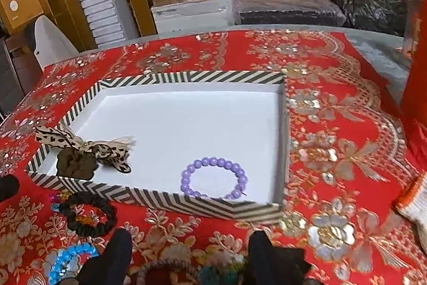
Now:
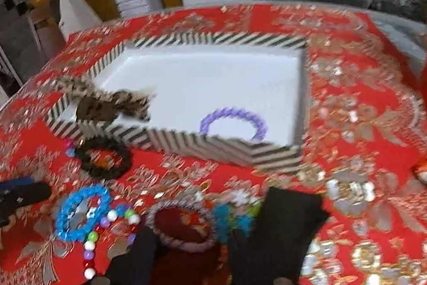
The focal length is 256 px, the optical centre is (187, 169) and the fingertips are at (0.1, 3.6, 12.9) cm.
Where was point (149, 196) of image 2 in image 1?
[137, 254]
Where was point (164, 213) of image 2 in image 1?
[153, 274]
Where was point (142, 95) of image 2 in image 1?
[121, 146]
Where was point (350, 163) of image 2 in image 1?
[330, 207]
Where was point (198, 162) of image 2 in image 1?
[182, 217]
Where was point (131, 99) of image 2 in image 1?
[111, 155]
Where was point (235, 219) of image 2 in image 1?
[222, 277]
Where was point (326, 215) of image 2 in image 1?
[309, 266]
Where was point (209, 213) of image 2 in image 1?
[196, 271]
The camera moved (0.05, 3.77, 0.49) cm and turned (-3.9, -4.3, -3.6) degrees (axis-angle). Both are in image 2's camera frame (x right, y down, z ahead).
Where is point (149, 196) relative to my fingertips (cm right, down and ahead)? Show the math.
In image 1: (137, 254)
Lens distortion: too large to triangulate
Depth by eye ≈ 23.9 cm
Right of the camera = (x - centre x) × depth / focal length = (149 - 187) × 23.9 / 256 = -3.5 cm
Down from the camera = (y - centre y) × depth / focal length = (196 - 169) × 23.9 / 256 = 2.5 cm
Offset = (right, down, depth) - fingertips = (-3.5, 2.5, 23.9) - (0.1, 3.6, 12.9) = (-3.6, -1.1, 11.0) cm
Between the fingers? no
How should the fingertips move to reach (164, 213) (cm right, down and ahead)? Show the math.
In image 1: (153, 274)
Lens distortion: too large to triangulate
Depth by eye ≈ 20.6 cm
Right of the camera = (x - centre x) × depth / focal length = (164 - 187) × 20.6 / 256 = -1.9 cm
Down from the camera = (y - centre y) × depth / focal length = (213 - 169) × 20.6 / 256 = 3.5 cm
Offset = (right, down, depth) - fingertips = (-1.9, 3.5, 20.6) - (0.1, 3.6, 12.9) = (-2.0, -0.1, 7.7) cm
Between the fingers? no
